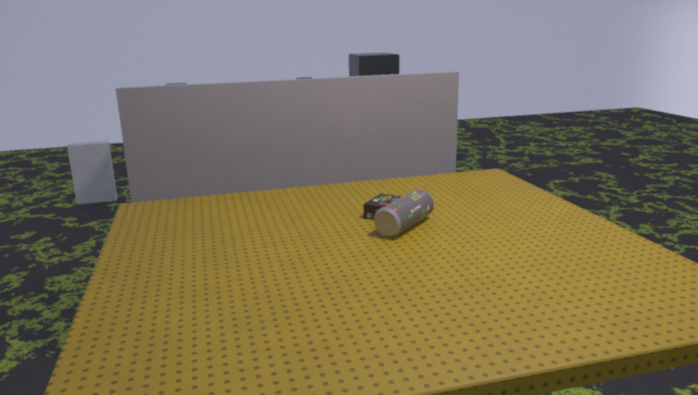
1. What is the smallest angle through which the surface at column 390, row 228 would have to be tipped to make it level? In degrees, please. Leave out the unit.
90
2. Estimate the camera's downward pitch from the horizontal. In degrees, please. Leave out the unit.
17
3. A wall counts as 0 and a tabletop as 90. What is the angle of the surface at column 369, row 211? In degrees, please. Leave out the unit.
0
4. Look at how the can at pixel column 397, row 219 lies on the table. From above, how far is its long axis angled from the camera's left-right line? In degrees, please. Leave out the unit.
56
